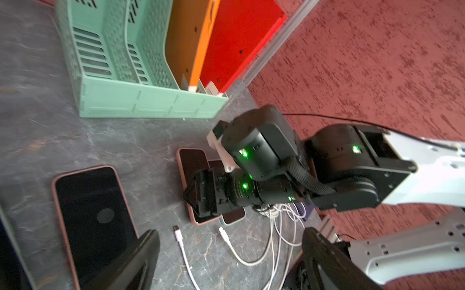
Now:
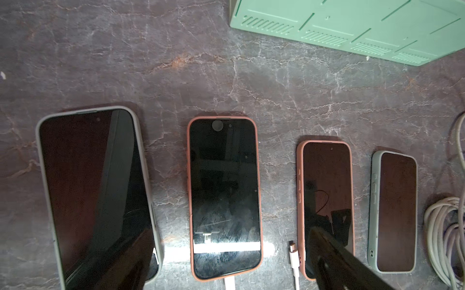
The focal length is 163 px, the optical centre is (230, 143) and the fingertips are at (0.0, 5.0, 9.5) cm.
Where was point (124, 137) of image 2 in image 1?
out of view
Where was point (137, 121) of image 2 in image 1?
out of view
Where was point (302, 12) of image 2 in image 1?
[127, 104]
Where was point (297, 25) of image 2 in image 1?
[129, 110]
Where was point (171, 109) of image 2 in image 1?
[31, 178]
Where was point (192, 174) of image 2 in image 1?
[64, 219]
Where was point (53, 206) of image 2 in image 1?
out of view
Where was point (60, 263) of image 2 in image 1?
out of view
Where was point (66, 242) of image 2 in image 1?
out of view
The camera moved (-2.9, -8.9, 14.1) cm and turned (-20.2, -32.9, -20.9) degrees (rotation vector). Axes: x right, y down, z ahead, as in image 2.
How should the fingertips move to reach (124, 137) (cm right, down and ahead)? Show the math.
Match in image 1: out of view, so can't triangulate
Estimated depth ~ 14.5 cm
Right of the camera = (x - centre x) * depth / focal length = (124 - 230) * 14.5 / 163 = -9.4 cm
Down from the camera = (y - centre y) * depth / focal length = (137 - 143) * 14.5 / 163 = -0.5 cm
Offset = (right, down, depth) - fingertips = (-9.4, -0.5, 14.5) - (0.0, 5.0, 9.5) = (-9.4, -5.5, 5.0) cm
Is that point where the fingertips would close? no
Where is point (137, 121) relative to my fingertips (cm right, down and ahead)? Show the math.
Match in image 1: out of view, so can't triangulate
Estimated depth ~ 15.2 cm
Right of the camera ~ -8.6 cm
Down from the camera ~ -1.9 cm
Offset = (right, down, depth) - fingertips = (-8.6, -1.9, 15.2) - (0.0, 5.0, 9.5) = (-8.6, -6.9, 5.7) cm
Is that point where the fingertips would close? no
